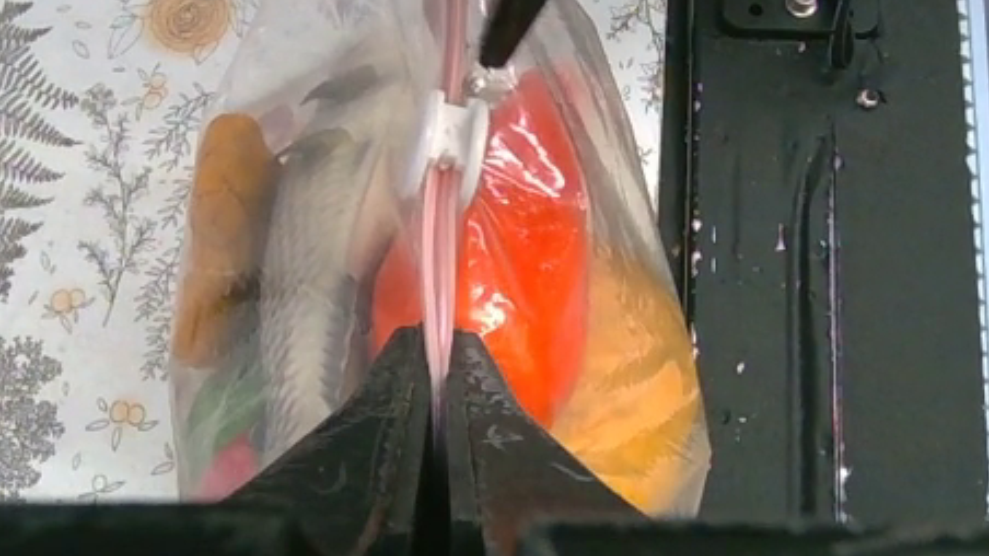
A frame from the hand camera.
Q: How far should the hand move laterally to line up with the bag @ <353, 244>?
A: left 0.6 in
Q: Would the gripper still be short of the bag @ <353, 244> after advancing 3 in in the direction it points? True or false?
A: false
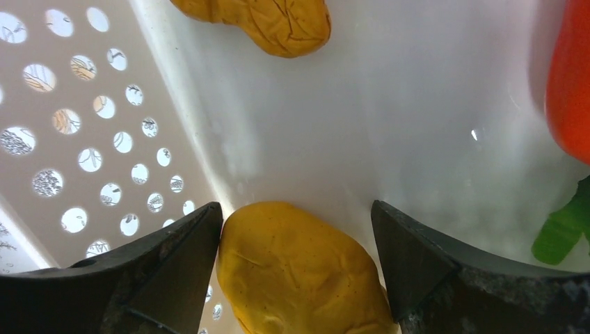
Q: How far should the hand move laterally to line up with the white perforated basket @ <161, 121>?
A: left 2.4 in
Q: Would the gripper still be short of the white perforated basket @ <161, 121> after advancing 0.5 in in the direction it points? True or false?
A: true
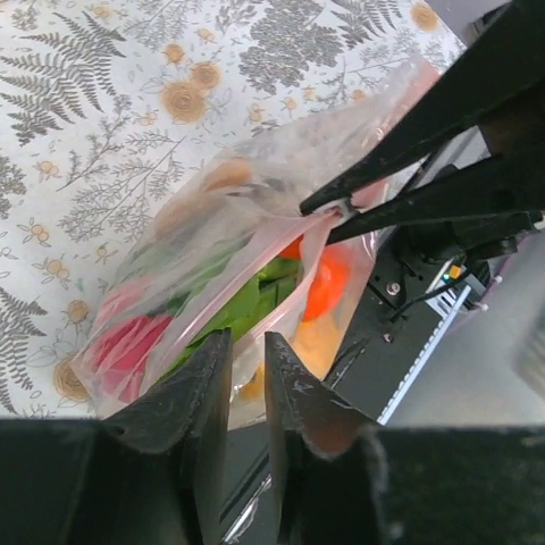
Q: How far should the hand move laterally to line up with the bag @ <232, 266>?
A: left 0.2 in
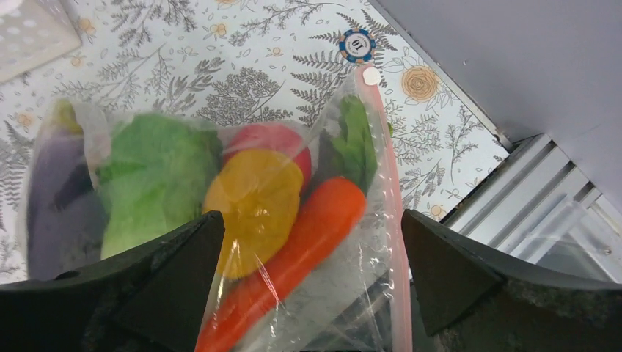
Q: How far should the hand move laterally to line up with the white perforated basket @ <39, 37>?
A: left 10.0 in
